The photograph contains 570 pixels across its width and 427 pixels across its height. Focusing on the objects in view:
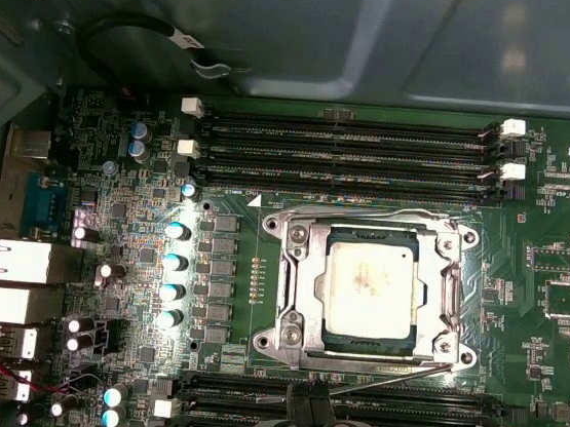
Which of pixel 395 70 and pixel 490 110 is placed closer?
pixel 395 70

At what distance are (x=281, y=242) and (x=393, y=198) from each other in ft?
0.19

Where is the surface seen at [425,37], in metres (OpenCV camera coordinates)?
(0.052, -0.065, 0.152)

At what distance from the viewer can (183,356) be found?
18.7 cm

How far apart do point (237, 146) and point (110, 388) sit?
126mm

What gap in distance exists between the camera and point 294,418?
4.50 inches

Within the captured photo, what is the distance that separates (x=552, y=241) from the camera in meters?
0.20

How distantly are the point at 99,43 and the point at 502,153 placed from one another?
7.08 inches

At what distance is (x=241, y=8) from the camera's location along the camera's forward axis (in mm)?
148

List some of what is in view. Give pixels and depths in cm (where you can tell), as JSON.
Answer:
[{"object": "grey case wall", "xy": [259, 38], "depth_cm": 16.5}, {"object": "thin wire locking lever", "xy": [402, 375]}, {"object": "cpu cover", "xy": [299, 285], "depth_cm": 18.6}]

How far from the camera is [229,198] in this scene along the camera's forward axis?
0.649 feet

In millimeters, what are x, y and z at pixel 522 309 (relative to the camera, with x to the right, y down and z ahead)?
(112, 45, 190)

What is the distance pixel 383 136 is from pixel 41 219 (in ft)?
0.55

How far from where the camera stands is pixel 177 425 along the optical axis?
170mm

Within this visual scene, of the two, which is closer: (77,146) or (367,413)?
(367,413)

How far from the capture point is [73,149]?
0.20 meters

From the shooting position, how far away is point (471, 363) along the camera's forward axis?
0.608 feet
